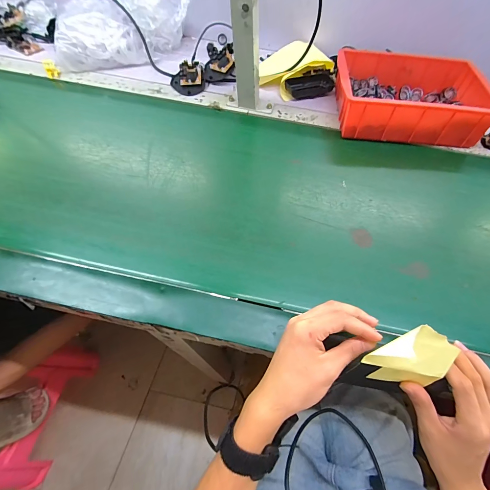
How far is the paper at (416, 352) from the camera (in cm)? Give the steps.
Edges: (368, 378), (446, 336)
Actual size ≈ 8.9 cm
Size in pixels = √((446 - 368)² + (378 - 336)²) = 89 px
Focal length ≈ 270 px
Depth = focal length · actual size / size in pixels = 270 · 8.9 / 89 = 27.0 cm
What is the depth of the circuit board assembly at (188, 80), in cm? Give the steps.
Edges: (186, 60), (186, 96)
Actual size ≈ 7.9 cm
Size in pixels = 96 - 60 = 36 px
Depth = focal length · actual size / size in pixels = 270 · 7.9 / 36 = 59.2 cm
